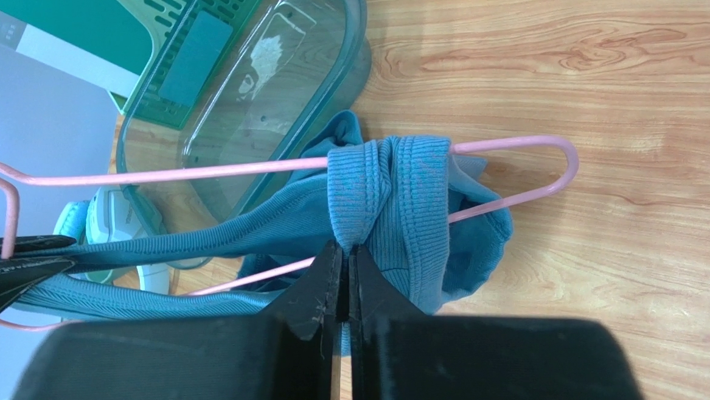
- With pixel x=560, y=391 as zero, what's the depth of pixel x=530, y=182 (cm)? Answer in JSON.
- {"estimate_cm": 30.8}
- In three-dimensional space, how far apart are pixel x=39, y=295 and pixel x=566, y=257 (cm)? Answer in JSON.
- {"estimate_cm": 36.9}
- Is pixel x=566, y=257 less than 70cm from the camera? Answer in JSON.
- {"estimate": true}
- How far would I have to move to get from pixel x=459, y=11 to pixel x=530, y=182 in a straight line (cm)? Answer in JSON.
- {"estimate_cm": 18.2}
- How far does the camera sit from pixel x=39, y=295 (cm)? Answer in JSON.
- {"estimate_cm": 22.2}
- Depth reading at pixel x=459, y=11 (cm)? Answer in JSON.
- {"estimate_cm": 38.5}
